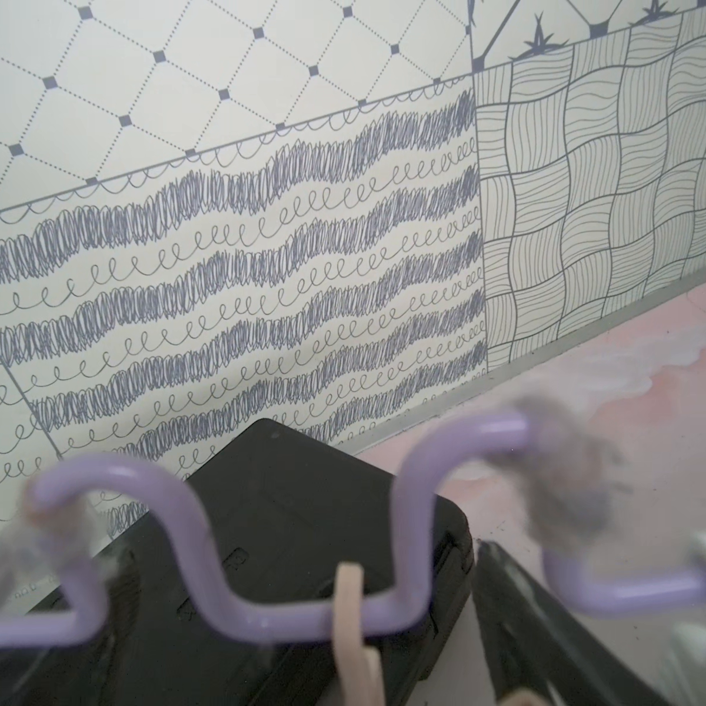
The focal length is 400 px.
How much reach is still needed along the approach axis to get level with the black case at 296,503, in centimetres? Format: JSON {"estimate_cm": 11.7}
